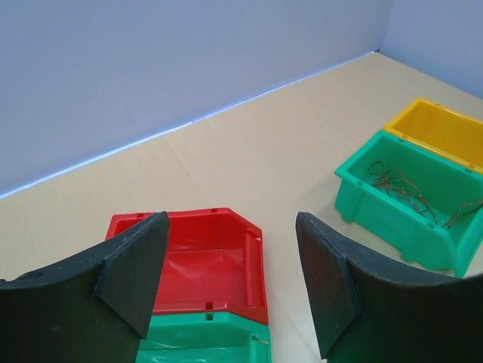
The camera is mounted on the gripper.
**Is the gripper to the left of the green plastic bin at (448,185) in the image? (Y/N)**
Y

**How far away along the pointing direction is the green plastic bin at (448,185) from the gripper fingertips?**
Around 16.4 cm to go.

